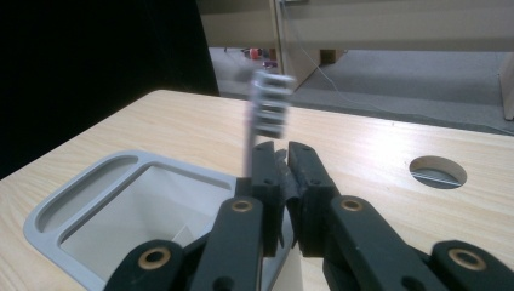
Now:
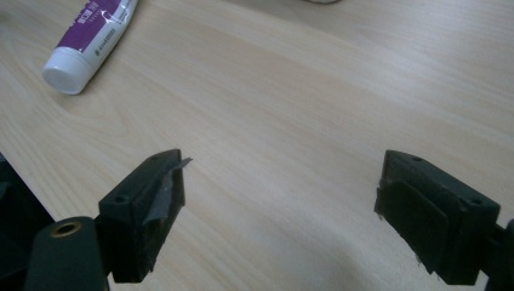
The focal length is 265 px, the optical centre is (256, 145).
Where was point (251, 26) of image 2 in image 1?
out of view
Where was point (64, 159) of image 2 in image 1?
out of view
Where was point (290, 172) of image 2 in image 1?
out of view
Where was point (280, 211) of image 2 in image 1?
out of view
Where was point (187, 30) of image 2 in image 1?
out of view
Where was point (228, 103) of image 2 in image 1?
out of view
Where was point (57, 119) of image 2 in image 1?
out of view
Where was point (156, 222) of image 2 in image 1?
on the gripper
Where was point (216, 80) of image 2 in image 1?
out of view
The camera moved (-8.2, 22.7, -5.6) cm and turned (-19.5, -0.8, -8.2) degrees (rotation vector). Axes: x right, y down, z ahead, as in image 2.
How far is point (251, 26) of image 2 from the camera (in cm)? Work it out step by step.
In image 1: out of view, so can't triangulate
Depth by eye ≈ 24.6 cm
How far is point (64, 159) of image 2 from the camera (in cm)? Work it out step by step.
In image 1: out of view, so can't triangulate
Depth by eye ≈ 17.8 cm
